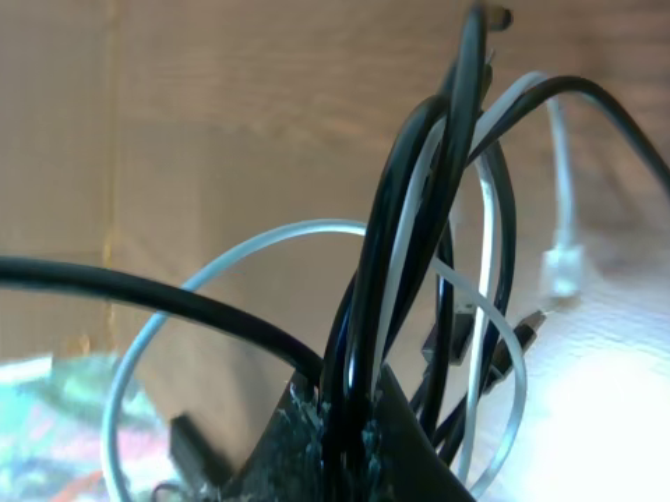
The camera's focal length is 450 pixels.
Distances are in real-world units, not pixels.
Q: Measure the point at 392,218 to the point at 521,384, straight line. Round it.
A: approx 7in
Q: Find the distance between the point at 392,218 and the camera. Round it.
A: The camera is 4in from the point at 392,218.
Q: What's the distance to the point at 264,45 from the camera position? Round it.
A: 16in or so.
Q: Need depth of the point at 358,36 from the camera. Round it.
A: About 13in from the camera.
